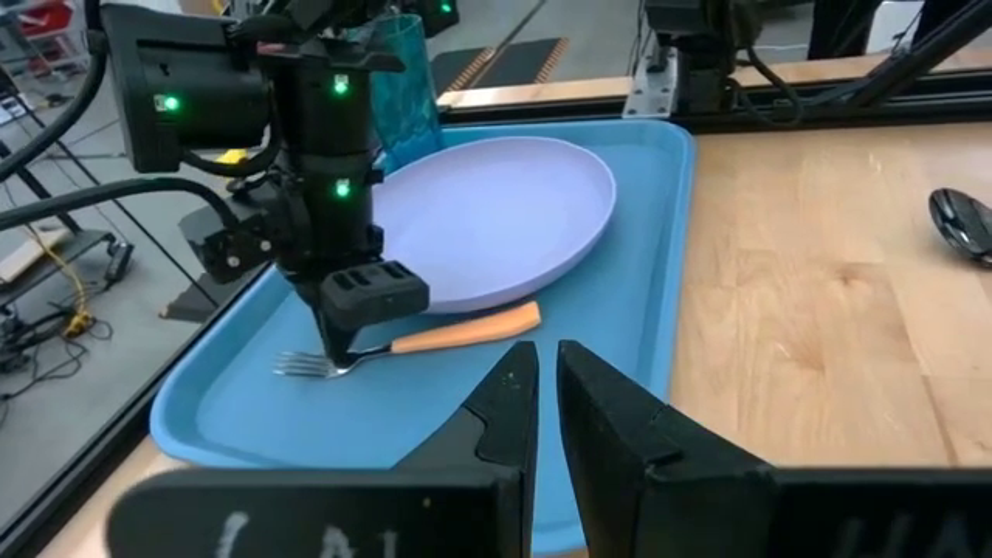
Distance from the jaw tips to the orange-handled fork at (450, 332) along the approach axis? -> 242 millimetres
Distance from the jaw tips to the tines at (298, 368) along the approach axis? -> 246 millimetres
How far must I translate sideways so my jaws align with the tines at (298, 368)? -> Left: 168 millimetres
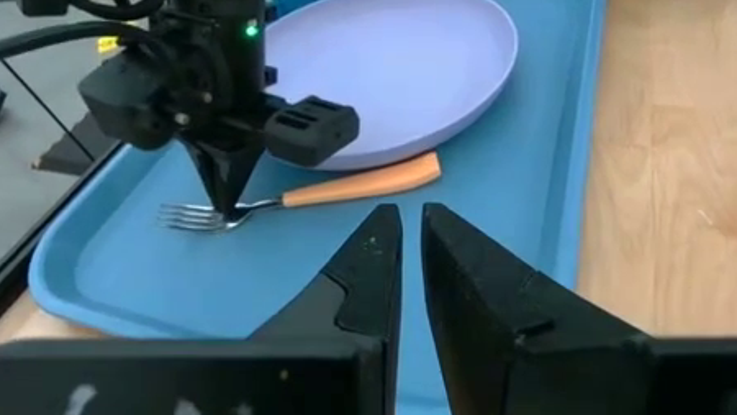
Distance from the jaw tips to the fork at (300, 191) along the approach axis? -> 246 millimetres
How far must I translate sideways so my jaws align with the fork at (300, 191)? -> Left: 54 millimetres
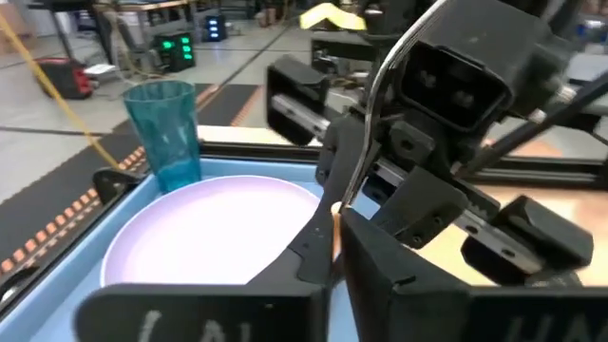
Distance from the jaw tips to the lavender plate at (218, 228) along the approach axis? -> 249 millimetres
How far must I translate sideways so my jaws align with the teal cup at (171, 133)? -> Left: 187 millimetres
